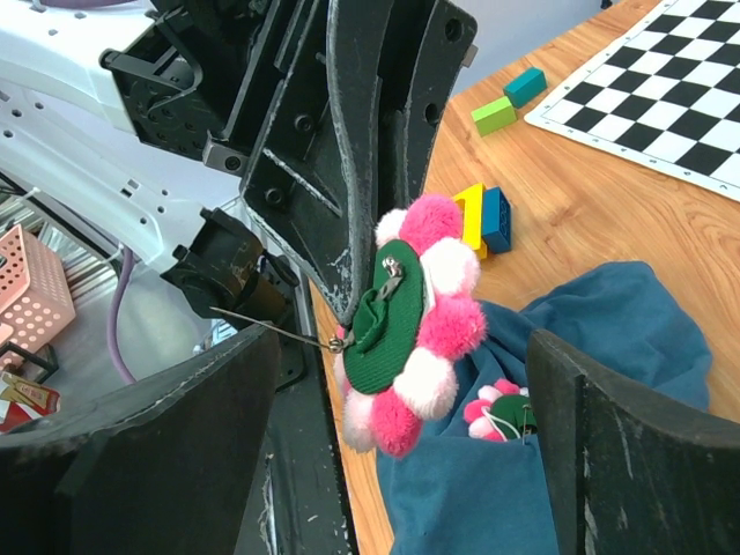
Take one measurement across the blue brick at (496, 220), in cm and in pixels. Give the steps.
Physical size: about 6.9 cm
Endpoints: (496, 187), (496, 252)
Apparent size = 252 - 187 = 65 px
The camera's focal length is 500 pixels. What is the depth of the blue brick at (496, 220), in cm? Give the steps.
Distance = focal length * physical size / apparent size = 500 * 6.9 / 65 = 53.1 cm
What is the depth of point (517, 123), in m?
0.626
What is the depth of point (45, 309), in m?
0.730
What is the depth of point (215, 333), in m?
0.606
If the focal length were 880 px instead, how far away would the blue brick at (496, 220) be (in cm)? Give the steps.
Distance = focal length * physical size / apparent size = 880 * 6.9 / 65 = 93.4 cm
